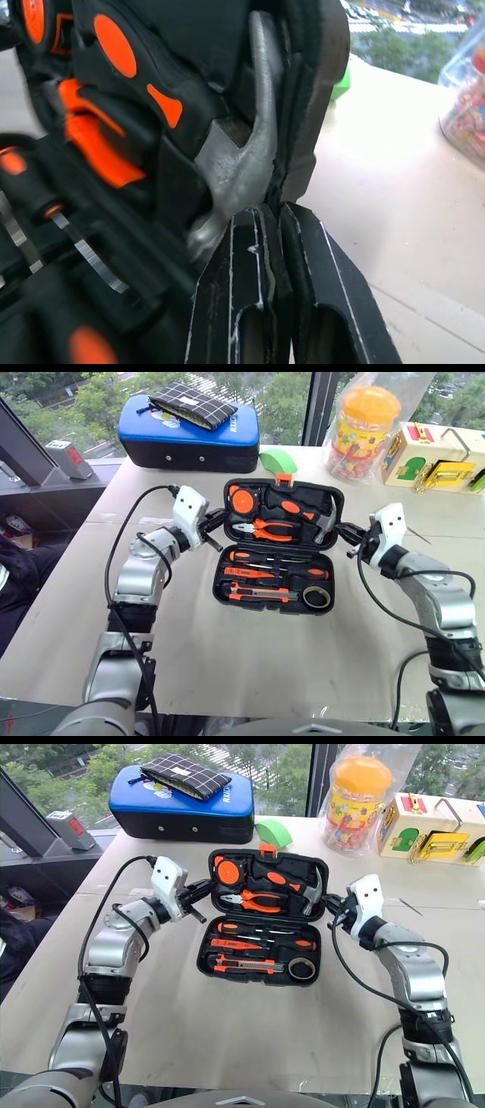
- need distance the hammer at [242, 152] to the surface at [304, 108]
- Measured in 3D, the distance from the hammer at [242, 152] to the surface at [304, 108] is 2.4 cm.
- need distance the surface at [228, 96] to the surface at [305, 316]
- Measured in 3D, the distance from the surface at [228, 96] to the surface at [305, 316] is 7.3 cm.
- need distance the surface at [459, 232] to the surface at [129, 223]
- Measured in 3D, the distance from the surface at [459, 232] to the surface at [129, 223] is 22.2 cm.
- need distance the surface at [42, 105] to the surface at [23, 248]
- Measured in 3D, the distance from the surface at [42, 105] to the surface at [23, 248] is 10.7 cm.
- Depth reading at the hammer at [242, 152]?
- The distance from the camera to the hammer at [242, 152] comes out to 9.5 cm.
